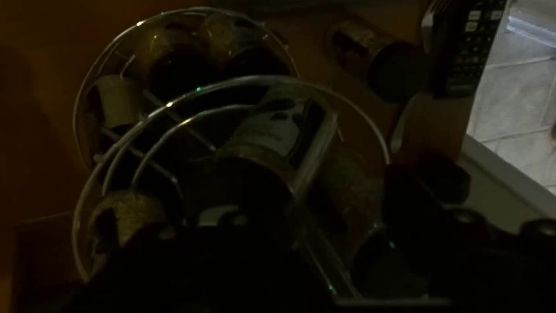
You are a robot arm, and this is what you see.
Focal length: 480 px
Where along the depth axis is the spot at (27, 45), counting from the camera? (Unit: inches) 13 in.
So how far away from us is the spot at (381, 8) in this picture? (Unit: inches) 16 in.
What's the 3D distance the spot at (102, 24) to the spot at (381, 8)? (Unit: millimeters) 234 mm.
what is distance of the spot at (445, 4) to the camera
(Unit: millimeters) 434 mm.
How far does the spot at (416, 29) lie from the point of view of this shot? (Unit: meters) 0.45 m.
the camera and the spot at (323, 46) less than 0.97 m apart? Yes.
